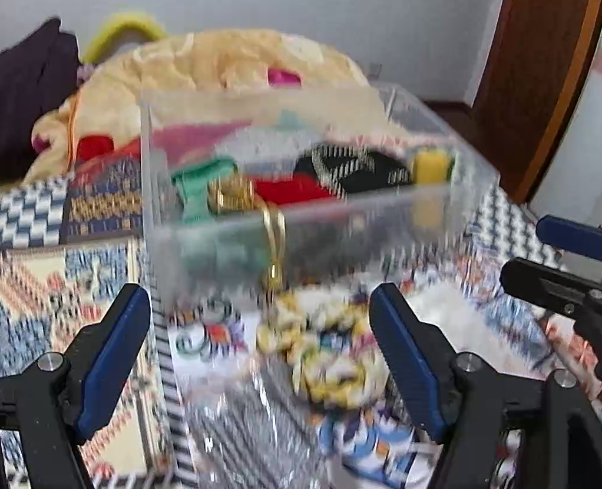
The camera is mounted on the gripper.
the grey striped pouch at (254, 445) distance to camera:
17.6 centimeters
point (510, 457) distance to camera:
17.8 centimeters
point (476, 15) distance to camera:
177.7 centimeters
point (483, 210) distance to camera:
34.8 centimeters
